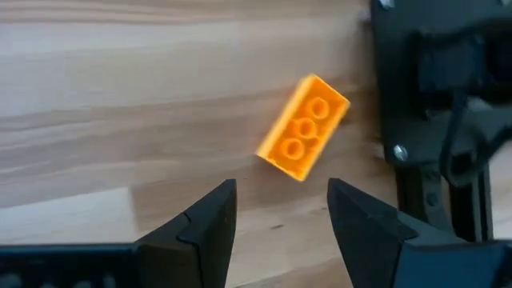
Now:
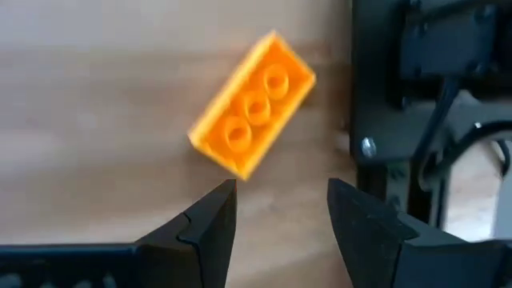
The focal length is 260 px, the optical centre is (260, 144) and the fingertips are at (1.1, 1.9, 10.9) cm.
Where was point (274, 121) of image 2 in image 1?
[320, 137]
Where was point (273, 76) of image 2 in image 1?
[315, 105]
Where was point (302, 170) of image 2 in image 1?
[348, 175]
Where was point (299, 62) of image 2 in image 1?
[334, 94]
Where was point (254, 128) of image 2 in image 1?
[305, 143]
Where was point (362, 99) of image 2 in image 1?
[389, 114]
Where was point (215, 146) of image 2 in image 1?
[277, 159]
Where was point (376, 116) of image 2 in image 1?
[404, 126]
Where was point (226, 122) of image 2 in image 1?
[284, 140]
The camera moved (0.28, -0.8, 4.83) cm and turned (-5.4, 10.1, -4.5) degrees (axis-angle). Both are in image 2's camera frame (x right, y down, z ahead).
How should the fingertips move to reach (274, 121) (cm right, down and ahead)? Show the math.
In image 1: (320, 137)
Lens distortion: small
With the camera's turn undone = (320, 137) rotated by (5.4, -10.1, 4.5) degrees = (275, 116)
Disparity in y = 116 - 121 = -5 px, too small to triangulate
Depth by eye ~ 13.1 cm
Right of the camera = (x - centre x) * depth / focal length = (274 - 260) * 13.1 / 260 = 0.7 cm
Down from the camera = (y - centre y) * depth / focal length = (121 - 144) * 13.1 / 260 = -1.2 cm
Offset = (right, down, depth) - fingertips = (0.7, -1.2, 13.1) - (1.1, 1.9, 10.9) = (-0.4, -3.1, 2.2) cm
Between the fingers? no
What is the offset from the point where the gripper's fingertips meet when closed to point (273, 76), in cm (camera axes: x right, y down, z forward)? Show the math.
In image 1: (315, 105)
Lens distortion: small
With the camera's turn undone = (315, 105) rotated by (5.4, -10.1, 4.5) degrees = (273, 83)
Disparity in y = 83 - 76 = 7 px, too small to triangulate
Depth by eye ~ 12.9 cm
Right of the camera = (x - centre x) * depth / focal length = (273 - 260) * 12.9 / 260 = 0.6 cm
Down from the camera = (y - centre y) * depth / focal length = (76 - 144) * 12.9 / 260 = -3.4 cm
Offset = (right, down, depth) - fingertips = (0.6, -3.4, 12.9) - (1.1, 1.9, 10.9) = (-0.5, -5.3, 2.0) cm
Between the fingers? no
